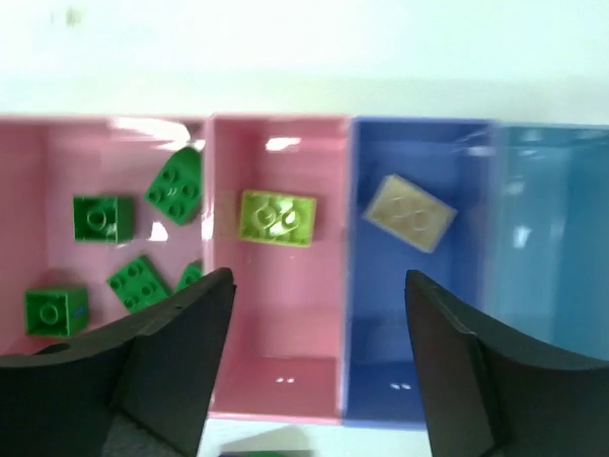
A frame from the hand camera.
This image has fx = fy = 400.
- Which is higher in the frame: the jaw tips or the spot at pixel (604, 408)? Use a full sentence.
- The jaw tips are higher in the frame.
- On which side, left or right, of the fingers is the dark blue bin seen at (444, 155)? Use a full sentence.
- To grasp the dark blue bin seen at (444, 155), the jaws have to slide right.
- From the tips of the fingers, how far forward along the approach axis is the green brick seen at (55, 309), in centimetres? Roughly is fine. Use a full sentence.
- The gripper's remaining advance to be level with the green brick seen at (55, 309) is 5 centimetres.
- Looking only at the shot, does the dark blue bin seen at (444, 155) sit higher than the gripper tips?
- Yes.
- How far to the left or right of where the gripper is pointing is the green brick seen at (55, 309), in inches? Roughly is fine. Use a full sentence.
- The left/right gap between the gripper fingers and the green brick seen at (55, 309) measures 7 inches to the left.
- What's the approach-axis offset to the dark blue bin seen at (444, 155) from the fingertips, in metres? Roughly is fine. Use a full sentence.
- Depth-wise, along the approach, the dark blue bin seen at (444, 155) lies in front of the fingers by 0.13 metres.
